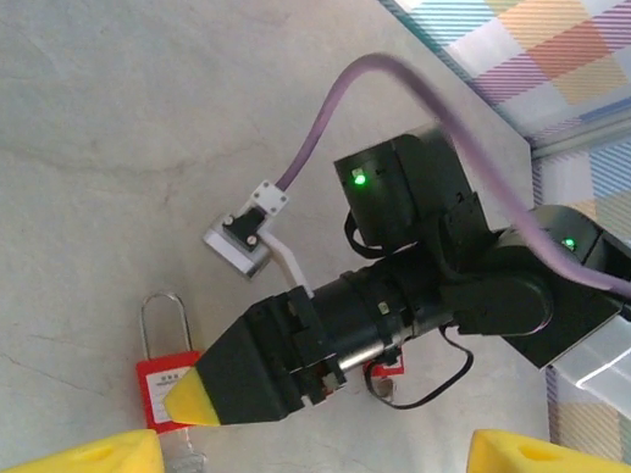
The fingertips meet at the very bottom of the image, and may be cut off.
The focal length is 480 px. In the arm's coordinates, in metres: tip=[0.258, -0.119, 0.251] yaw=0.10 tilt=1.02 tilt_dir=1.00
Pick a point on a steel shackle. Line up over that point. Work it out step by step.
Steel shackle: at (160, 324)
Going straight down, the gripper lands at: (2, 429)
Gap right in the image ≈ 0.084 m
Gap up in the image ≈ 0.065 m
Image right, in the arm's axes = (cos(yaw), sin(yaw)) = (cos(0.10), sin(0.10)) = (0.995, 0.100)
Image up, in the arm's axes = (-sin(yaw), cos(yaw)) = (-0.100, 0.995)
Move = gap right × image right + gap up × image up = 0.084 × (0.995, 0.100) + 0.065 × (-0.100, 0.995) = (0.077, 0.073) m
New position = tip + move = (0.258, -0.119) + (0.077, 0.073) = (0.335, -0.046) m
Length of the move = √(0.077² + 0.073²) = 0.106 m
Lined up before moving (within 0.02 m)? 0.106 ≥ 0.02, so no
